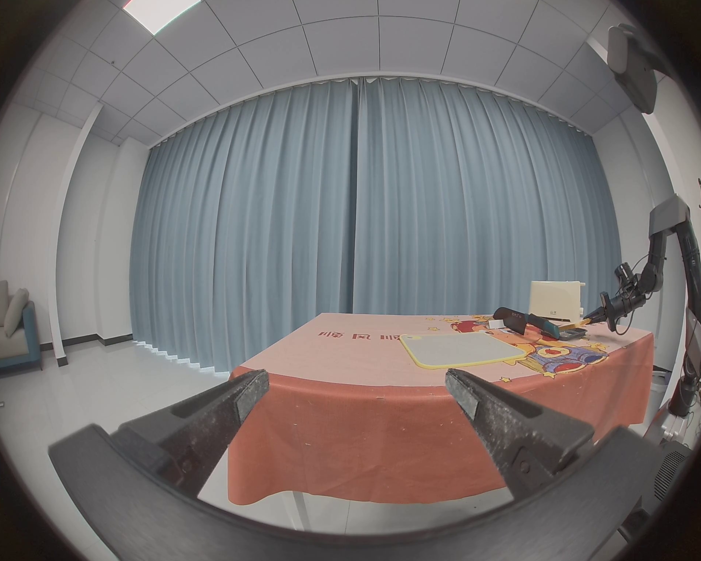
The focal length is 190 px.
Need the closer of the point at [267, 127] and the point at [269, 404] to the camera.
(1) the point at [269, 404]
(2) the point at [267, 127]
Answer:
1
Which has the larger distance to the camera, the point at [353, 442] or the point at [267, 130]?
(1) the point at [353, 442]
(2) the point at [267, 130]
Answer:
2
What distance separates the point at [434, 178] from the camera?
(1) 2.5 ft
(2) 4.1 ft
Answer:
2
Camera-to-point at [397, 163] range?
(1) 4.2 ft
(2) 6.6 ft
Answer:
1
How far from the camera would you say the point at [201, 359] is?
(1) 1.9 ft
(2) 7.6 ft
(3) 4.7 ft
(4) 3.0 ft
Answer:
3
